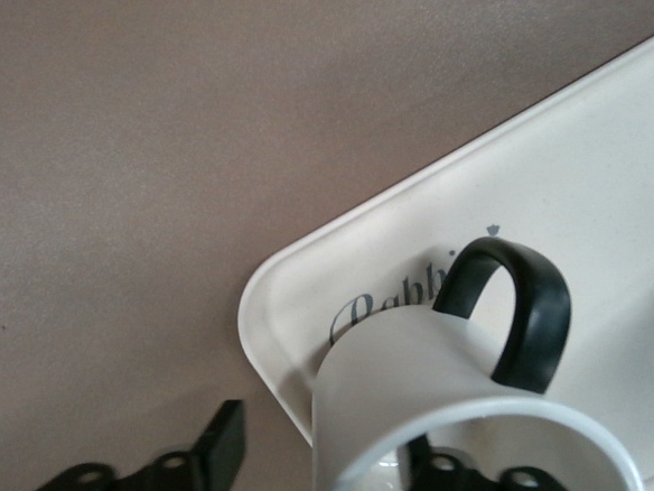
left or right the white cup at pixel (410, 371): right
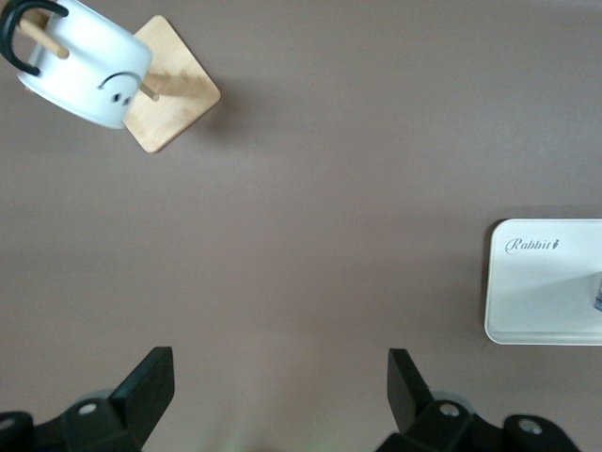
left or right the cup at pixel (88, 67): left
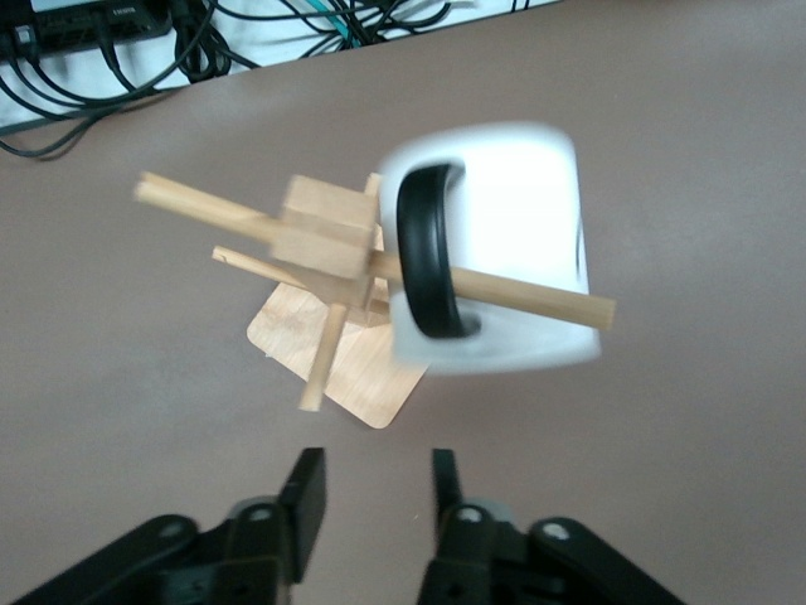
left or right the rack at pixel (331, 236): left
